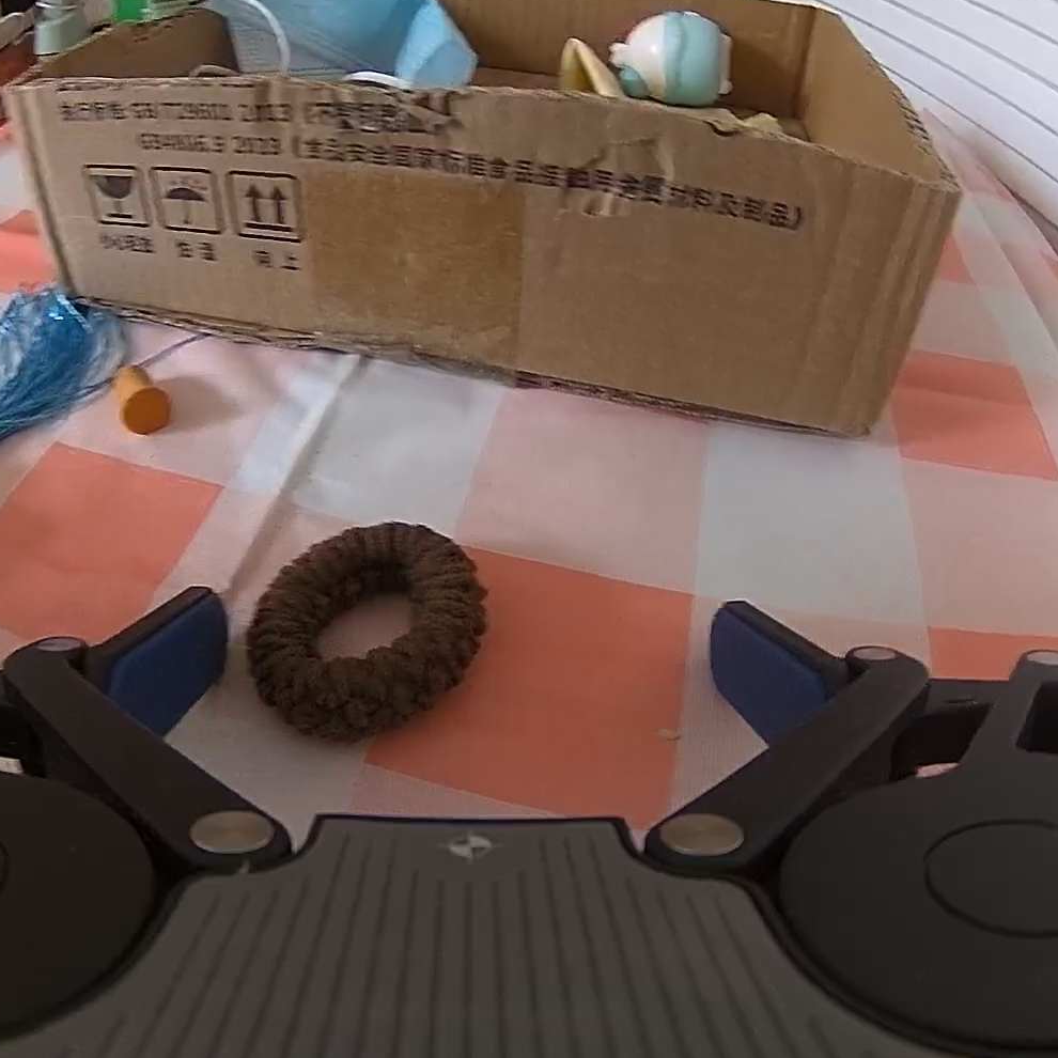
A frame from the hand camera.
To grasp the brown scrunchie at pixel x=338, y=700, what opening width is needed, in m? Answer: roughly 0.047 m
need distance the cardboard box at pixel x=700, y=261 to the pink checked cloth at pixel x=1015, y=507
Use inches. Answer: roughly 4.5 in
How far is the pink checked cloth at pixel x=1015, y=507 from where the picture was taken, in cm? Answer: roughly 17.9 cm
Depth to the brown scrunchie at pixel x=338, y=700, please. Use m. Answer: roughly 0.134 m
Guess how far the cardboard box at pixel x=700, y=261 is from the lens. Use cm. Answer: roughly 17.3 cm
